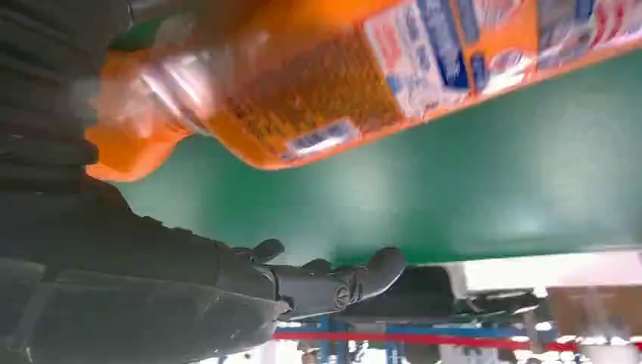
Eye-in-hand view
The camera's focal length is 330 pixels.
How far is the spot at (379, 302) from where the picture was taken?
about 27.3 in

So how far away from us is the spot at (186, 206) in this picture?
about 15.7 in

The spot at (412, 253) or the spot at (225, 189): which one is nearer the camera?
the spot at (225, 189)

Tell me which of the spot at (176, 207) and the spot at (565, 87) is more distant from the lens.
the spot at (176, 207)

Estimate depth: the spot at (621, 66).
about 7.2 in

